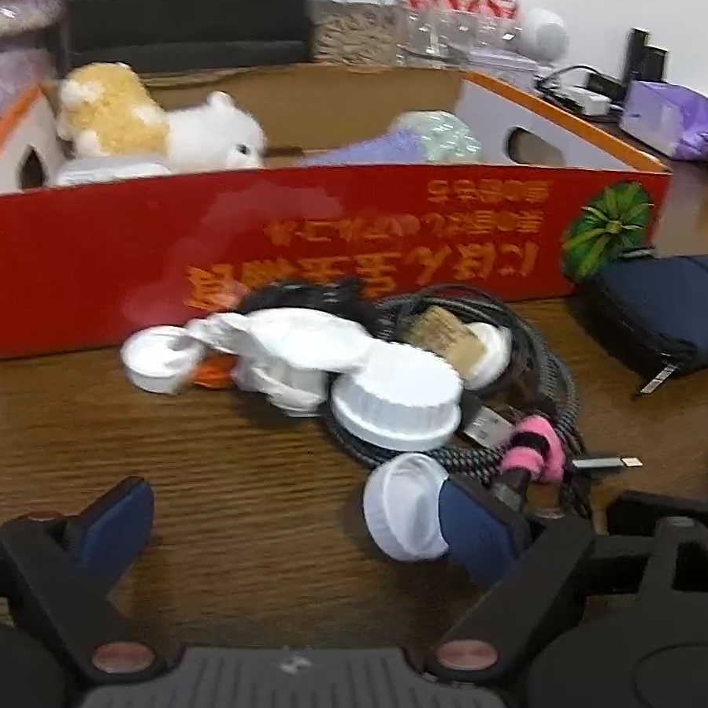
Which way does the navy zip pouch need to move, left or right, to be horizontally centred in the photo? Answer: left
Is the ribbed white cap at (397, 401) narrow enough to fit between fingers with a 3 centimeters opening? Answer: no
The ribbed white cap at (397, 401) is where the navy zip pouch has to end up. Which way does it move, left or right? Answer: left
camera frame: the location of the navy zip pouch at (696, 310) relative to the red cardboard box at (302, 255), as left/right, up/down, forward/back distances? Use centimeters. Count left and up and forward as positive. Answer: [-18.0, -1.9, 0.0]
Compared to the ribbed white cap at (397, 401), which way vertically is the red cardboard box at (302, 255) in the image, down or up? Answer: up
